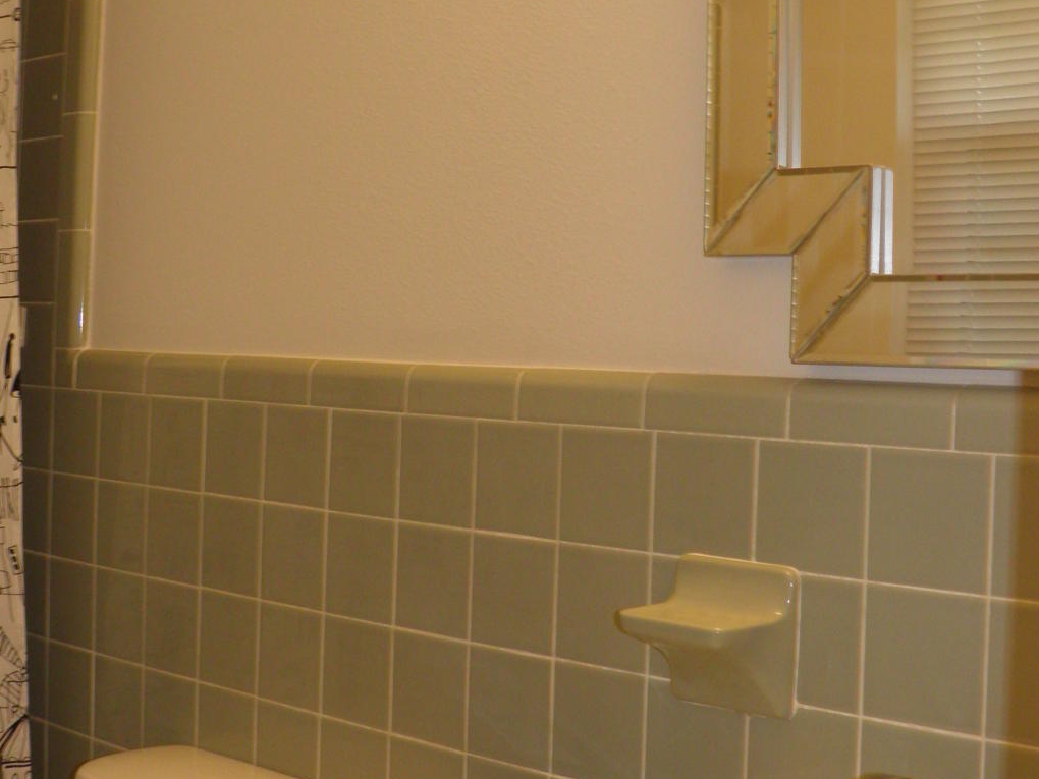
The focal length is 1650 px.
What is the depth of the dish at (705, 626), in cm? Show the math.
Edges: (614, 616), (798, 615)
Actual size ≈ 15.6 cm
Size in pixels = sqrt((798 - 614)^2 + (616 - 615)^2) = 184 px
Distance = focal length * actual size / size in pixels = 1650 * 15.6 / 184 = 139.9 cm
